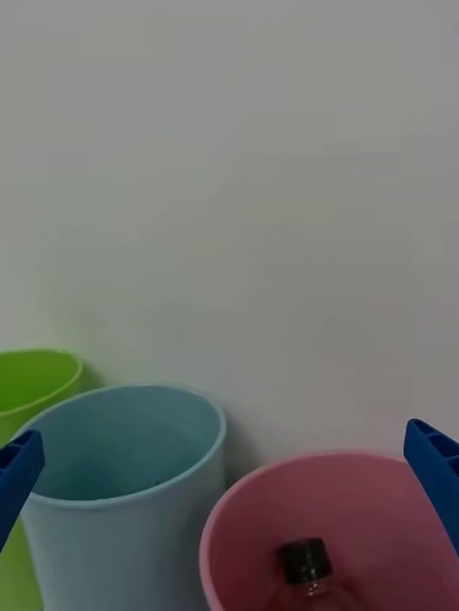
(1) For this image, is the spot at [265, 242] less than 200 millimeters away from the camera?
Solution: no
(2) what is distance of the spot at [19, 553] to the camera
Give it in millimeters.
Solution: 452 millimeters
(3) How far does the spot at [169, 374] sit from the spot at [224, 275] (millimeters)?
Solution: 124 millimeters
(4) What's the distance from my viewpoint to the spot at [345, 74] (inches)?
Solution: 11.2 inches
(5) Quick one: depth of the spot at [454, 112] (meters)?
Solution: 0.256 meters
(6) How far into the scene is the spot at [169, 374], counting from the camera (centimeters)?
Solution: 44.9 centimeters
